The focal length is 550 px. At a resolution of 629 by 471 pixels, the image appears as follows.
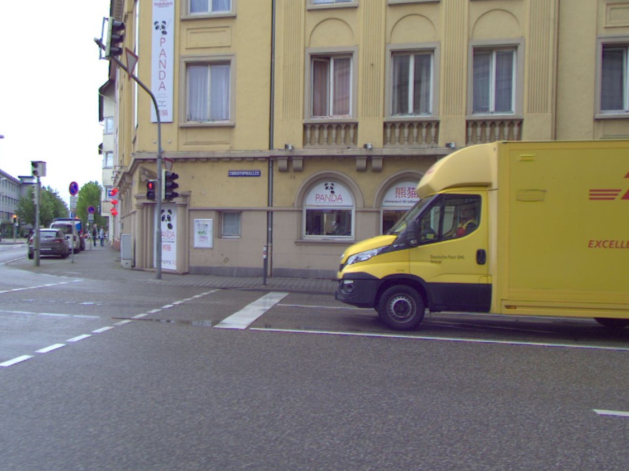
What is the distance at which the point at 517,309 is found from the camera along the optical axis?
8584 mm

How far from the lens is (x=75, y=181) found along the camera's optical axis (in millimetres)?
21320

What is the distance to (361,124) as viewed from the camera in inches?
651

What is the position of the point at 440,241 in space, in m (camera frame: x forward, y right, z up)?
(8.73, 1.87, -0.08)

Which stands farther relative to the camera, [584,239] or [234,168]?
[234,168]

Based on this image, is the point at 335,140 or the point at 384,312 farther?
the point at 335,140

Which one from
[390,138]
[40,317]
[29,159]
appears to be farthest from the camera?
[29,159]

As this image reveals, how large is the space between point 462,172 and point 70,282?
10.2 meters

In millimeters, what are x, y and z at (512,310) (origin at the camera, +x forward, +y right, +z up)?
(8609, 2860, -1065)

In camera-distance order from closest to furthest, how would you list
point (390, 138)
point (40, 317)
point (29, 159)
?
1. point (40, 317)
2. point (390, 138)
3. point (29, 159)

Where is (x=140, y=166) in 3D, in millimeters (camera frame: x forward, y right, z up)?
(17155, -5634, 2140)

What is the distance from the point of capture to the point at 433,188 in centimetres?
884

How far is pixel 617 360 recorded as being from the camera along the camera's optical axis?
23.2 ft

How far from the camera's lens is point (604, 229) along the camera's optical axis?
8.56 metres

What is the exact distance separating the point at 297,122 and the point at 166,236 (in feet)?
19.0

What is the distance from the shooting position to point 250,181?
55.9 feet

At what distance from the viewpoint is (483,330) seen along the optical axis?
8.86 m

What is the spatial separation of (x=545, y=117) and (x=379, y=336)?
35.6ft

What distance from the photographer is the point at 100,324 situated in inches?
308

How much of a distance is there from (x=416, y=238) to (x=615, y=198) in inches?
109

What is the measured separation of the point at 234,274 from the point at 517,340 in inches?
403

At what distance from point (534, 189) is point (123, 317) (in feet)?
21.5

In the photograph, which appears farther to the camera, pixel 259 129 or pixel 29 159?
pixel 29 159
